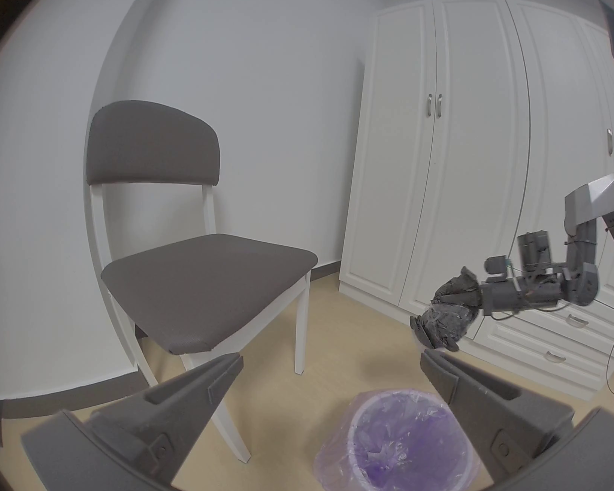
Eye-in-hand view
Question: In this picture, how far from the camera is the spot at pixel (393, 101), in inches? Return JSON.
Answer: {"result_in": 30}

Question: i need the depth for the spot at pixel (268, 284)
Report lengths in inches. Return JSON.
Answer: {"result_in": 12}

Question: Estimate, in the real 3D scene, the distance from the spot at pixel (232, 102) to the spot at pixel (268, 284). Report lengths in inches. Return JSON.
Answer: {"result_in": 31}

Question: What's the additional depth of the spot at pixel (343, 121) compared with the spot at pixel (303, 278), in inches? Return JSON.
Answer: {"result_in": 25}

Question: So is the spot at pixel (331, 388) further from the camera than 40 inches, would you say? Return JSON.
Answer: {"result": false}

